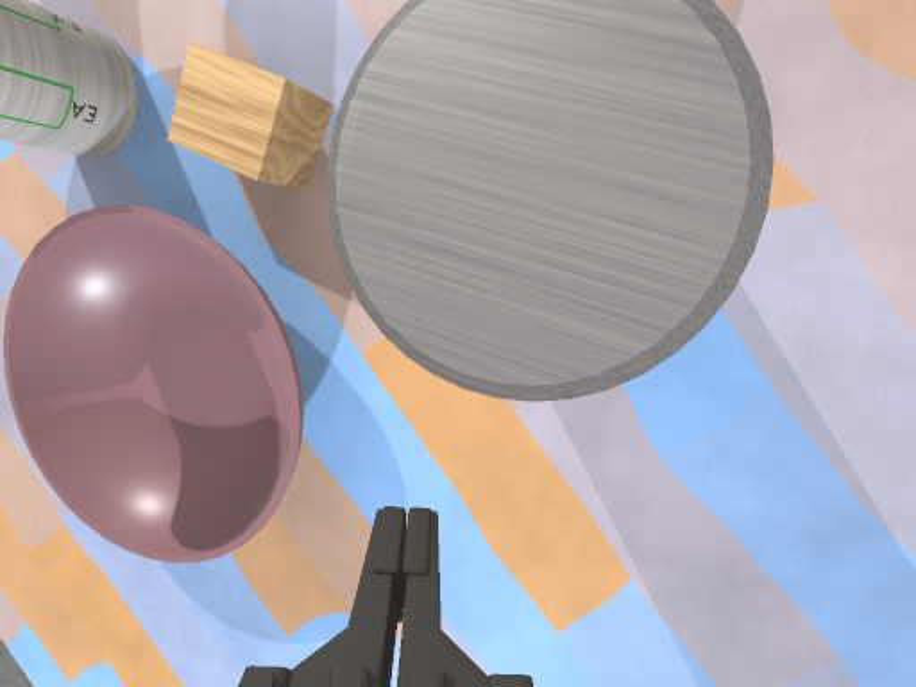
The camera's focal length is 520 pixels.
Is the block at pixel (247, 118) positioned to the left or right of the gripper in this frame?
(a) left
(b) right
(a) left

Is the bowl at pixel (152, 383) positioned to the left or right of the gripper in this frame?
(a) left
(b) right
(a) left

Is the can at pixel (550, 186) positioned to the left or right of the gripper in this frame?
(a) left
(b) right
(b) right

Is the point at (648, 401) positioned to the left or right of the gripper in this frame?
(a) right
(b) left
(a) right

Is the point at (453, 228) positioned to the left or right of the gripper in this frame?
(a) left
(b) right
(b) right

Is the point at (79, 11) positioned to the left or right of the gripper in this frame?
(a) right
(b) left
(b) left

